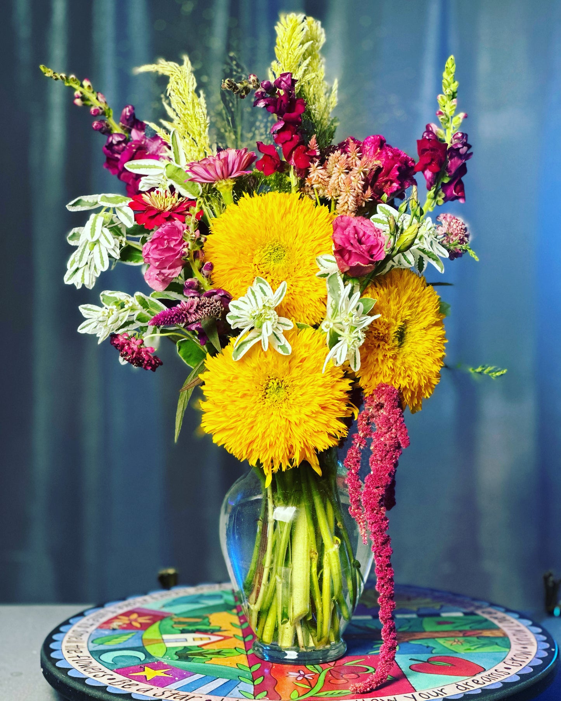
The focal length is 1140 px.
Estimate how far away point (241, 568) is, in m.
1.11
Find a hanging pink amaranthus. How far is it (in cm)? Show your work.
Location: (376, 507)
Edges: (378, 385), (380, 686)
Span in pixels = √((380 − 378)² + (686 − 385)²) = 301 px
True span ≈ 27.3 cm
Distance from the camera = focal length × true span ÷ span in pixels = 1140 × 27.3 ÷ 301 = 103.4 cm
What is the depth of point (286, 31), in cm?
110.3
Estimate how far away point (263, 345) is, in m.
1.01
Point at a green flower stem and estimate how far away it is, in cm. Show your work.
Location: (313, 555)
Edges: (304, 478), (319, 635)
Span in pixels = √((319 − 304)² + (635 − 478)²) = 158 px
True span ≈ 15.1 cm
Distance from the camera = focal length × true span ÷ span in pixels = 1140 × 15.1 ÷ 158 = 108.9 cm
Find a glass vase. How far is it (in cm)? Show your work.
Location: (296, 560)
Edges: (285, 472), (306, 663)
Span in pixels = √((306 − 285)² + (663 − 472)²) = 192 px
True span ≈ 18.6 cm
Distance from the camera = focal length × true span ÷ span in pixels = 1140 × 18.6 ÷ 192 = 110.4 cm
